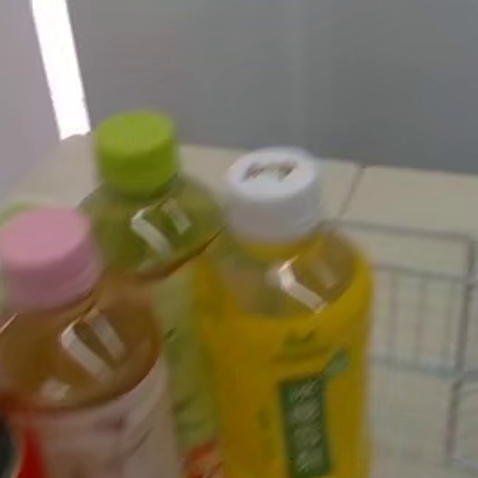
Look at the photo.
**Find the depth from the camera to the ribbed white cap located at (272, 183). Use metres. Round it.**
Approx. 0.23 m.

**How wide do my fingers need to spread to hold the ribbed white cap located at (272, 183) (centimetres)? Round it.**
Approx. 3 cm.

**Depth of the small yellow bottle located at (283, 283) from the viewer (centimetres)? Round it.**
Approx. 23 cm.

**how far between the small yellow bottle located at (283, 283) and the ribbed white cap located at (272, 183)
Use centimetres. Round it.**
Approx. 3 cm.

